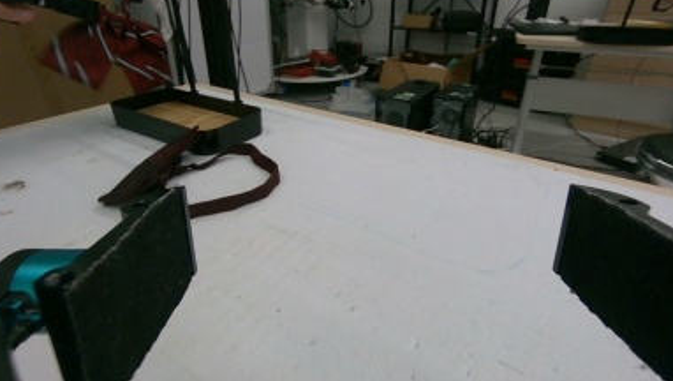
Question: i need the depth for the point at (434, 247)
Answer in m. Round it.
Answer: 0.28 metres

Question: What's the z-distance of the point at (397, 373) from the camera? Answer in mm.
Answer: 196 millimetres

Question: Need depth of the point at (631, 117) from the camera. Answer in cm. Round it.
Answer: 159 centimetres

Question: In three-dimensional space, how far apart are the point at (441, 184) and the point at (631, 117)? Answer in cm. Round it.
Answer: 169 centimetres

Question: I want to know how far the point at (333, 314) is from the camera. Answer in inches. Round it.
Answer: 9 inches

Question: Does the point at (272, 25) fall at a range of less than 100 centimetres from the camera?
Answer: nope

